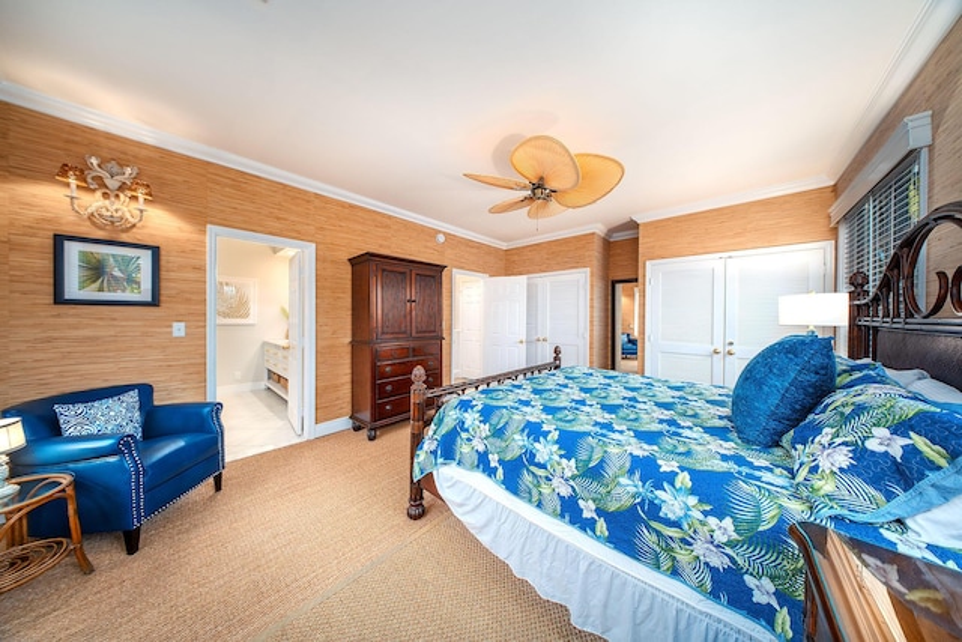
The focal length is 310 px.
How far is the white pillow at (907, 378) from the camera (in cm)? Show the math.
Edge pixels: (886, 374), (929, 376)
Actual size ≈ 17.4 cm
Apparent size = √((929 − 886)² + (376 − 374)²) = 43 px
Depth = focal length × actual size / apparent size = 310 × 17.4 / 43 = 125.4 cm
